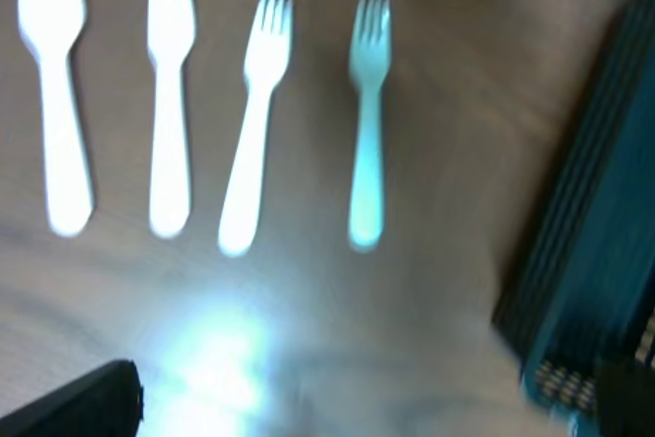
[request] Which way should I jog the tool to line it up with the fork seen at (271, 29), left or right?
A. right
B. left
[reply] B
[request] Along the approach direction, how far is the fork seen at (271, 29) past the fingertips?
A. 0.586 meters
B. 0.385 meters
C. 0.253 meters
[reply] C
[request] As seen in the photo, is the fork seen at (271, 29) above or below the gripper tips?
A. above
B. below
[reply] A
